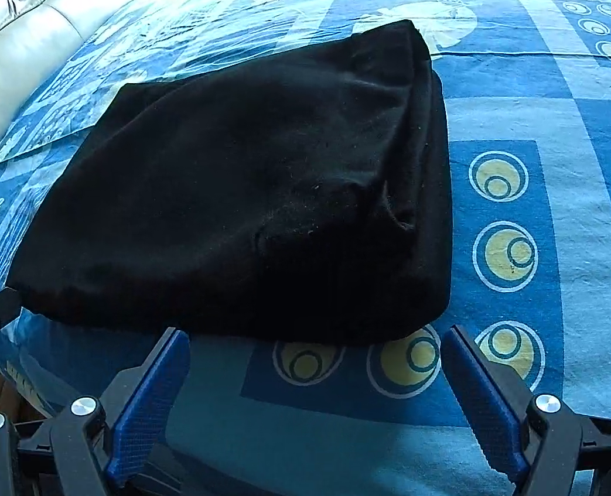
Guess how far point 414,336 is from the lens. Around 14.9 cm.
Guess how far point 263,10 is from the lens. Around 43.3 cm.
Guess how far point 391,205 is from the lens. Around 12.1 cm.
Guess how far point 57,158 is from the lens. Around 42.3 cm.
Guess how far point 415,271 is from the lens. Around 11.5 cm.
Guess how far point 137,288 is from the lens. Around 15.4 cm.
